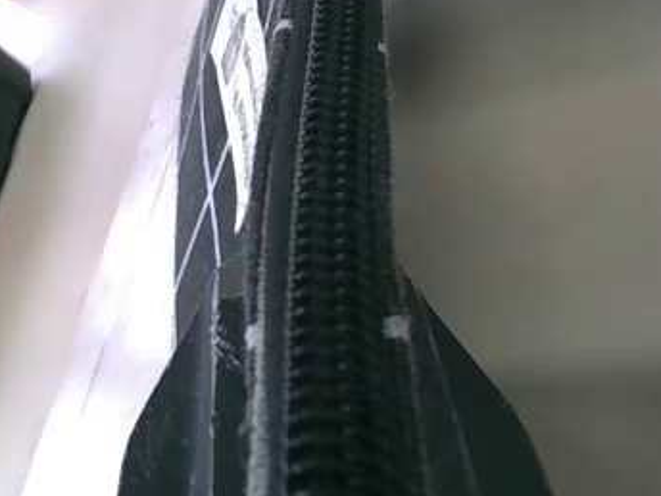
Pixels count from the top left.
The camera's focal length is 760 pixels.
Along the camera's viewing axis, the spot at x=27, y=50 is 39 centimeters out.
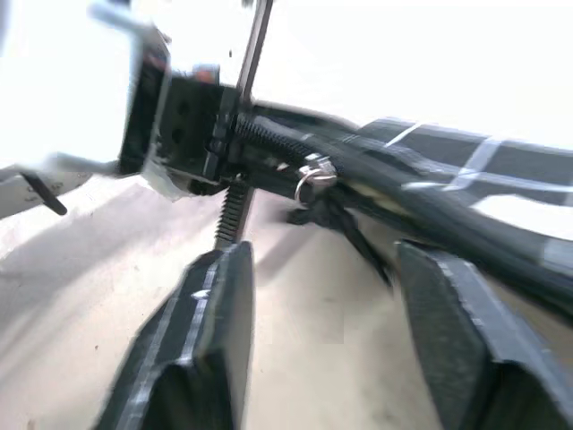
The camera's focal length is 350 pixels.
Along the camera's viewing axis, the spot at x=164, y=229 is 23 centimeters out.
